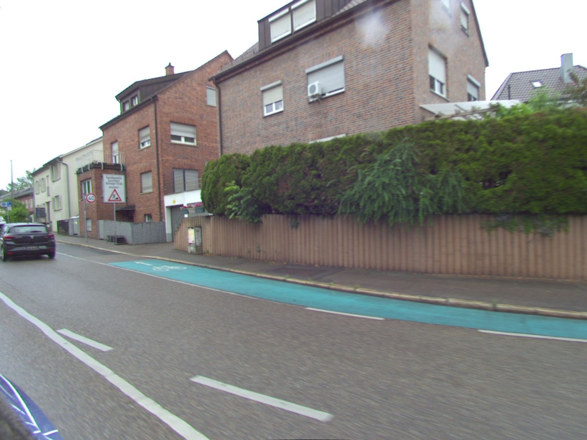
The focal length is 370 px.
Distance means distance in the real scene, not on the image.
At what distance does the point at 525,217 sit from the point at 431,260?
252cm

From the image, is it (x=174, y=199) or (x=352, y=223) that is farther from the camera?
(x=174, y=199)

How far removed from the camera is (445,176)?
9.02 metres

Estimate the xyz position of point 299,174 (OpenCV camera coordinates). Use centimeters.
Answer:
(20, -133, 1105)

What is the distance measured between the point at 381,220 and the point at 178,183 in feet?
55.0

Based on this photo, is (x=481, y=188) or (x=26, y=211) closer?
(x=481, y=188)

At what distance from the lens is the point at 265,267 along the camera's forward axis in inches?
492

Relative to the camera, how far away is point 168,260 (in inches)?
601

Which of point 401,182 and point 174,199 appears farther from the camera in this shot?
point 174,199

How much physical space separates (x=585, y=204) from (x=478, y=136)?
9.53ft

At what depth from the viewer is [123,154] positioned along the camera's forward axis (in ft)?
88.9

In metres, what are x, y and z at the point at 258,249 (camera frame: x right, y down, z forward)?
(-1.25, 1.05, 13.21)

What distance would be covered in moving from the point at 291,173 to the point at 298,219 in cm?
162

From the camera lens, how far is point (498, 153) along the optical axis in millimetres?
8715

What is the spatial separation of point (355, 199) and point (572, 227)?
5.39 m

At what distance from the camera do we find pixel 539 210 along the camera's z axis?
28.3ft

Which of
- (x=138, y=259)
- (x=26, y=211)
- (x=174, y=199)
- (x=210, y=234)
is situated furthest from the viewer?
(x=26, y=211)

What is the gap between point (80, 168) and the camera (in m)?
27.5

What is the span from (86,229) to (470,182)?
26.7 m

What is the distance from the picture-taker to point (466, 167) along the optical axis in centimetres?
893

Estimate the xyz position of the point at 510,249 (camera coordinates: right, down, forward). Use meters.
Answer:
(5.52, 0.73, 9.07)

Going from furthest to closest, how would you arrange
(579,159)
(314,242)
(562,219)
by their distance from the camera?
(314,242), (562,219), (579,159)

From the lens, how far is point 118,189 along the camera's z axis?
22285mm
